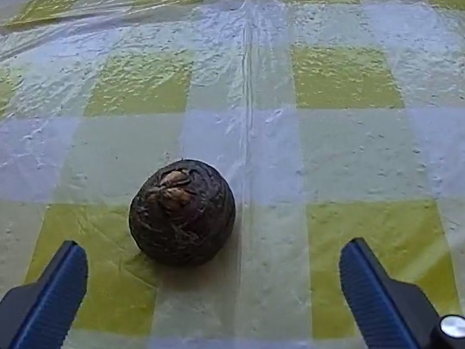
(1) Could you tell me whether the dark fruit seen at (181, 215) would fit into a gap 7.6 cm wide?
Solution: yes
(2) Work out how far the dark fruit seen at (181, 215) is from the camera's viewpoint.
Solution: 13.9 cm
